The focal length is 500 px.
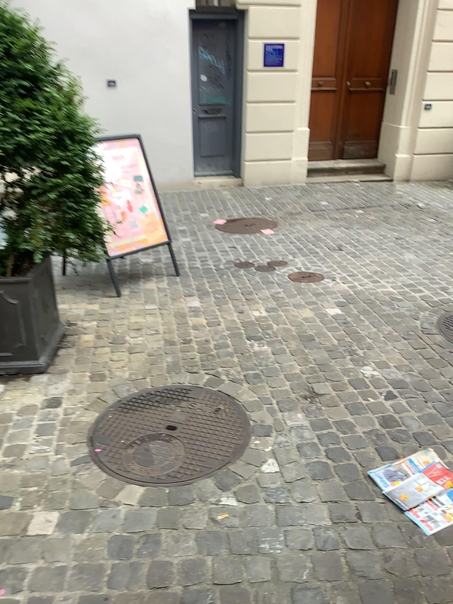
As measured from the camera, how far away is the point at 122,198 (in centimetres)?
376

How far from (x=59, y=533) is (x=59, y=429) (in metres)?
0.62

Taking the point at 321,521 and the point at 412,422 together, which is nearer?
the point at 321,521

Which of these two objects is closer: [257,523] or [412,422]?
[257,523]

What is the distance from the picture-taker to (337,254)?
4.70m

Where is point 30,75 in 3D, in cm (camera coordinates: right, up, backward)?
(-93, 105, -240)

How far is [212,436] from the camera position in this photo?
2258 mm

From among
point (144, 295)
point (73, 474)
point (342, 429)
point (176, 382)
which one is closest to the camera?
point (73, 474)

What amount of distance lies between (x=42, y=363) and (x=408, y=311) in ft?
7.85

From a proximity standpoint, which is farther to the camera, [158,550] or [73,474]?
[73,474]

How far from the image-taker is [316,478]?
1.98 meters

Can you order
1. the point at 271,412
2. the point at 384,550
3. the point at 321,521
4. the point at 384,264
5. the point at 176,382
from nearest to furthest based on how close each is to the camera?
the point at 384,550 < the point at 321,521 < the point at 271,412 < the point at 176,382 < the point at 384,264

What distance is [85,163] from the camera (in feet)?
8.40

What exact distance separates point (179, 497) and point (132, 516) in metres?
0.19

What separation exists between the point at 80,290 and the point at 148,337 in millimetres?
1134

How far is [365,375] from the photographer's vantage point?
2.70m

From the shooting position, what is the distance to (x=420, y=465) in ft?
6.61

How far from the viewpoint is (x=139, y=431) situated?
230 centimetres

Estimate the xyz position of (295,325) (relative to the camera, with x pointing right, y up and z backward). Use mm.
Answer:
(455, -198, -3305)

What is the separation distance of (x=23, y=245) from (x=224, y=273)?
2051 millimetres

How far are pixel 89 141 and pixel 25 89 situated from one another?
1.22 feet

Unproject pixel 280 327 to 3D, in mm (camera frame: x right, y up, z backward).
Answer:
(359, -212, -3279)

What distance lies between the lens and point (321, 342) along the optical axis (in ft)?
10.1
